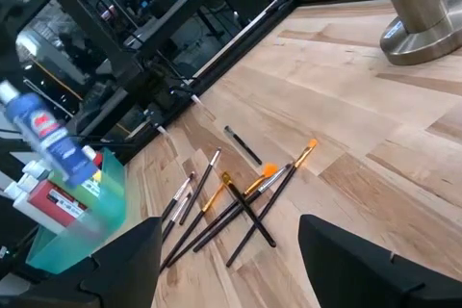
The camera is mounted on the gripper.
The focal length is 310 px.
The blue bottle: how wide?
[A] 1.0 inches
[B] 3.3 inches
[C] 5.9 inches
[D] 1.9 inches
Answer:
D
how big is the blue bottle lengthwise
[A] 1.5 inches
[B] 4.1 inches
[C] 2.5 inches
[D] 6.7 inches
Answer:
D
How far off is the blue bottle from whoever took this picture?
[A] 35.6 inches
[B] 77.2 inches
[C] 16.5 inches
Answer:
C
